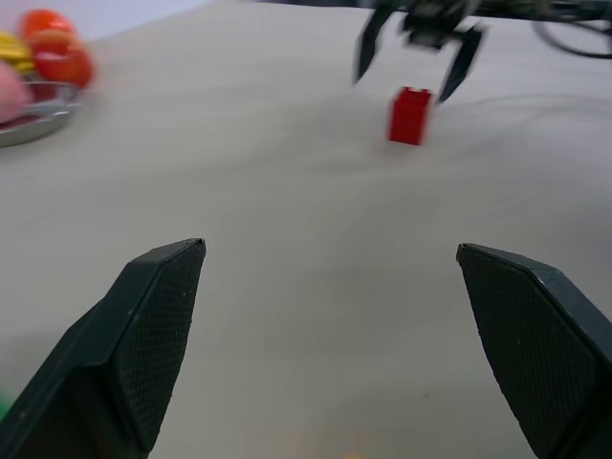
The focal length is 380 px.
1. I'd like the distance from the camera to the red cube at [410, 116].
32.9 centimeters.
2. At what distance from the camera does the spot at [55, 42] appear?
43.3 centimeters.
3. From this vantage point, how far off is the spot at [511, 257]?
8.4 centimeters.
